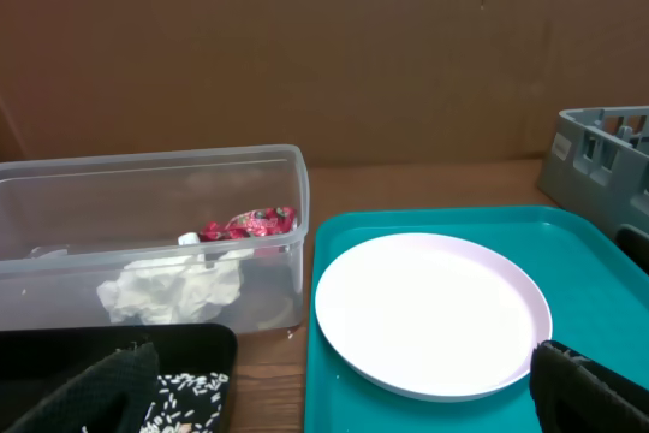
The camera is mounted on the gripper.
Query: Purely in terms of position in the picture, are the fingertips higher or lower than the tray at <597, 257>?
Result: lower
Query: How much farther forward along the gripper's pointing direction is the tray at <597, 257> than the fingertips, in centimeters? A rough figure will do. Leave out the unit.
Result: 27
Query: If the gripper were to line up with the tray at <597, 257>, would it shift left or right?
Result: right
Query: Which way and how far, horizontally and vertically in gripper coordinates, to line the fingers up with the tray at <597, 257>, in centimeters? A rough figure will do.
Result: right 26 / down 14
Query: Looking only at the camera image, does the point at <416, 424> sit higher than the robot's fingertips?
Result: no
